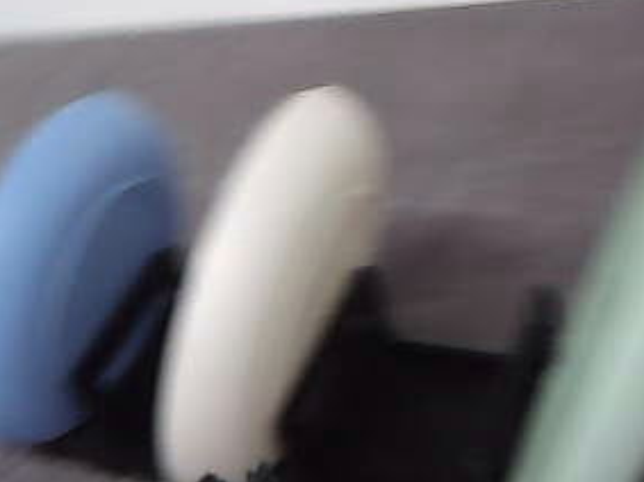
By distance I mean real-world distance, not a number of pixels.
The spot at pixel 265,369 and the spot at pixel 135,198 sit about 14.6 centimeters from each other.
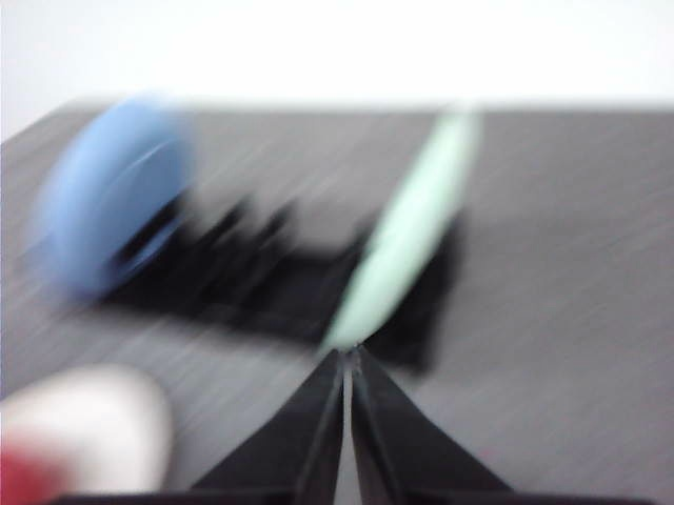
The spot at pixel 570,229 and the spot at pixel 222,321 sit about 36.4 centimeters from each other.
